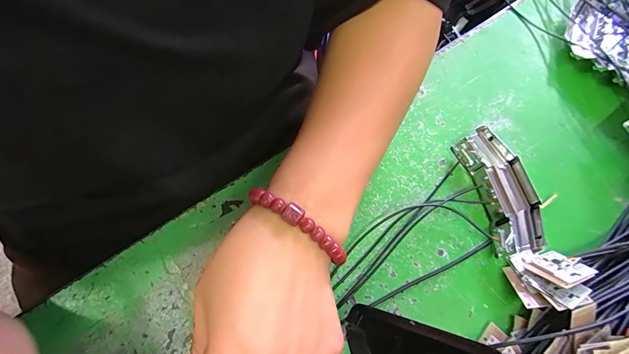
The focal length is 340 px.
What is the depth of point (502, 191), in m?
0.249
